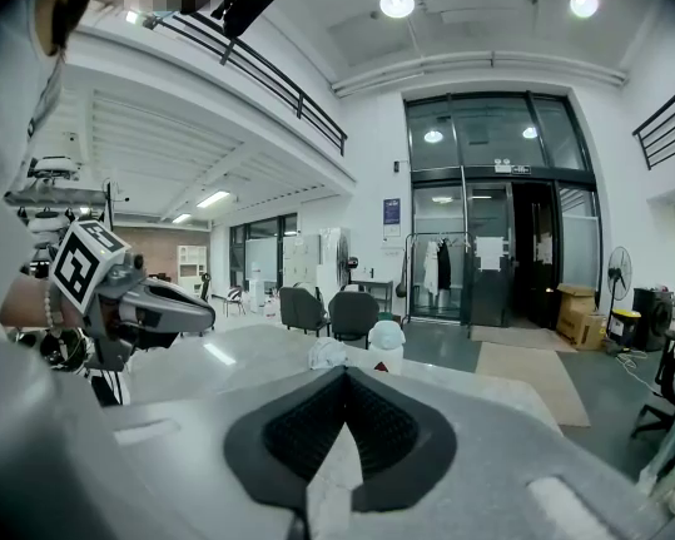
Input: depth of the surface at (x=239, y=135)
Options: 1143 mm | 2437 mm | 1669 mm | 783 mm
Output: 1669 mm
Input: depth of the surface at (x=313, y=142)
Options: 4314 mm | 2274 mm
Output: 2274 mm
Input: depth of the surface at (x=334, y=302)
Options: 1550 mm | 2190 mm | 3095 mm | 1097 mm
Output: 1550 mm
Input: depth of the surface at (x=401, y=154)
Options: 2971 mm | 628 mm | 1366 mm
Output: 2971 mm
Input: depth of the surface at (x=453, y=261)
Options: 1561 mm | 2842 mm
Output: 2842 mm
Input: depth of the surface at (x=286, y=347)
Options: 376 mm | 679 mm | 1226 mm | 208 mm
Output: 679 mm
